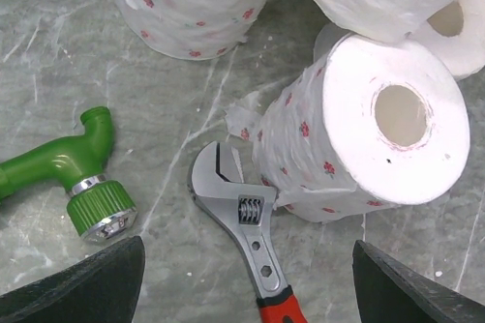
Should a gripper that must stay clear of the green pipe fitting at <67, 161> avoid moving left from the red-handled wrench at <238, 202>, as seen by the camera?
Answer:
yes
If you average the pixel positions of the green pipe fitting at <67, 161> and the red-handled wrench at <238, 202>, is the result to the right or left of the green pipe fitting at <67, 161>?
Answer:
right
